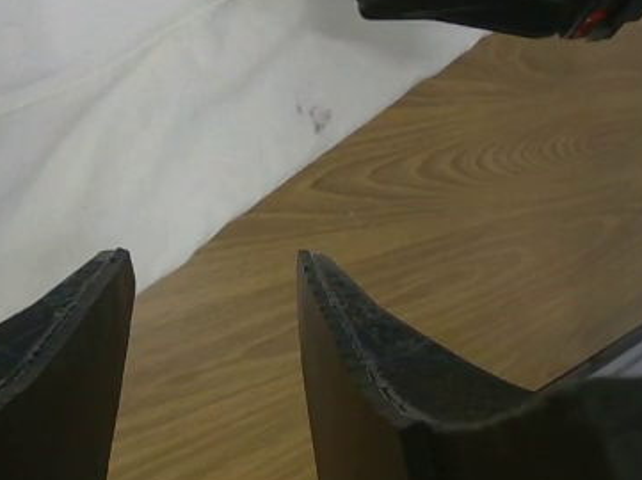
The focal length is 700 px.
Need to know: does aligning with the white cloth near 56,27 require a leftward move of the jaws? yes
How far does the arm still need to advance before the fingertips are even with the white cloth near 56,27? About 105 mm.
